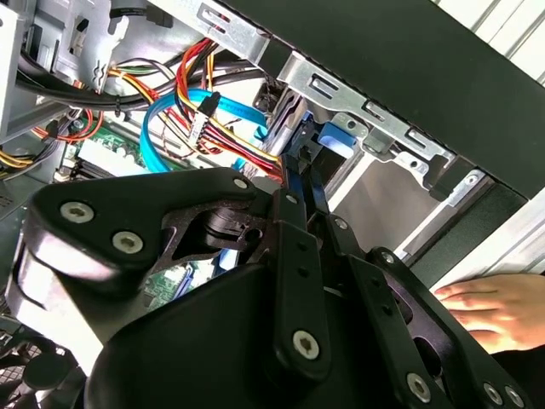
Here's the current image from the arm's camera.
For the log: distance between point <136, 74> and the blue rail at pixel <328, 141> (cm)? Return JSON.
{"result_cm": 20}
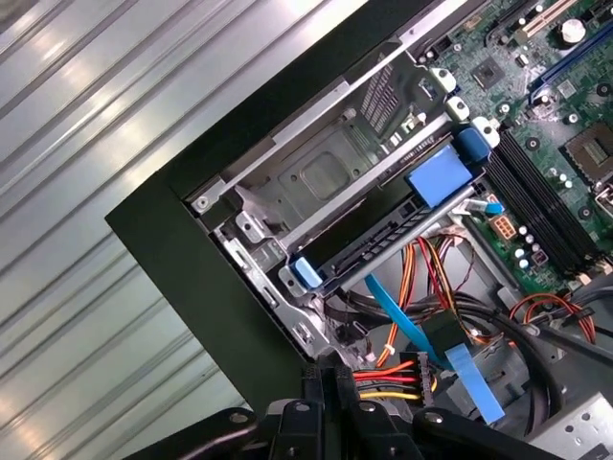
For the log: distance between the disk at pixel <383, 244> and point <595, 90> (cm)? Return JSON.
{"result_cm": 27}
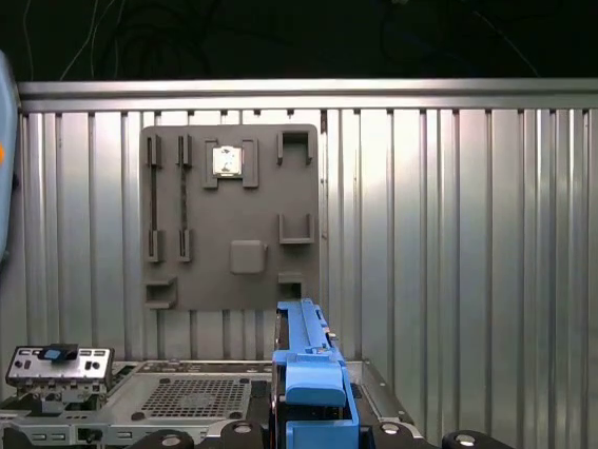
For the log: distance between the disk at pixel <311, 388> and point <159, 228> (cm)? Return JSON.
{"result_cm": 40}
